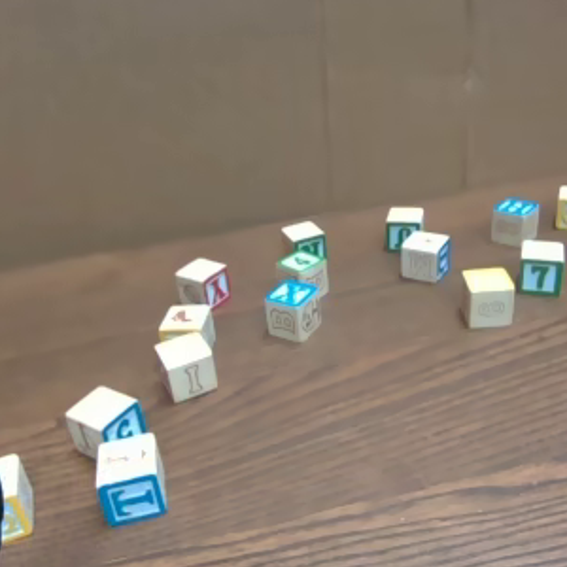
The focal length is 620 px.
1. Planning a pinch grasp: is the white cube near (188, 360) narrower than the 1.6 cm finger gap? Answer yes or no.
No.
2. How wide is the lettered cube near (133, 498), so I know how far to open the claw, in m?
It measures about 0.033 m.
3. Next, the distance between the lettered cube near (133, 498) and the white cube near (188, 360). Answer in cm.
Best guess: 10.0 cm.
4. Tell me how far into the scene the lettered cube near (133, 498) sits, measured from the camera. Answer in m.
0.305 m or so.
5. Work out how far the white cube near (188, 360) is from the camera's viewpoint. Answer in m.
About 0.384 m from the camera.
